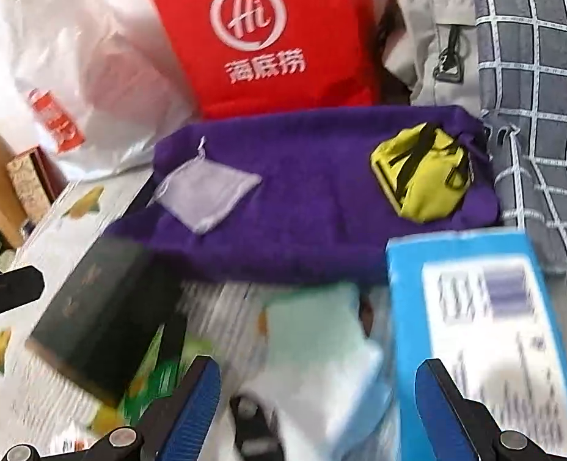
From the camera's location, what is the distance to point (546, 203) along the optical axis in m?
0.242

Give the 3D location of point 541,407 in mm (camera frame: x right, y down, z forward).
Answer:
(113, 76, 124)

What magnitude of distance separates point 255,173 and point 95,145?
23.3 cm

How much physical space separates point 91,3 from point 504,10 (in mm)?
442

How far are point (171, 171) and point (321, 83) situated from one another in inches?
7.69

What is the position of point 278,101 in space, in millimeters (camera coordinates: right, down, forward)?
(-7, -154, 433)

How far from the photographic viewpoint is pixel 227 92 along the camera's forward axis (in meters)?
0.447

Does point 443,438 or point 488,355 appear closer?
point 443,438

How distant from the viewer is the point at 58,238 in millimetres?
455

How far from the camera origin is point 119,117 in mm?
433

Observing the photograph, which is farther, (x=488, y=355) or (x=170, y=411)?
(x=488, y=355)

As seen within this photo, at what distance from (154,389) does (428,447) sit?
171 millimetres

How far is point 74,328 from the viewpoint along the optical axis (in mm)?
234

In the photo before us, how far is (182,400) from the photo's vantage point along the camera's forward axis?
3.40 inches

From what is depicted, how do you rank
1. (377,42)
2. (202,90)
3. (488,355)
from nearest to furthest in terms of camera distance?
1. (488,355)
2. (377,42)
3. (202,90)

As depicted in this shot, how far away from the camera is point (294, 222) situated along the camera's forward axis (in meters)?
0.332

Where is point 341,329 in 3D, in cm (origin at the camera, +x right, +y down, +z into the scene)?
(3.6, 6.2, 22.9)

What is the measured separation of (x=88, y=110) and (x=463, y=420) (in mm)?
477

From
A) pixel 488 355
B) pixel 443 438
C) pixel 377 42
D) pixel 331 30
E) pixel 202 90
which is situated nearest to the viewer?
pixel 443 438

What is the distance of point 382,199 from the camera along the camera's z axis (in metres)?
0.321

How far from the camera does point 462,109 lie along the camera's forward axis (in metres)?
0.337

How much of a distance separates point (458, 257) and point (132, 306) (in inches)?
8.80
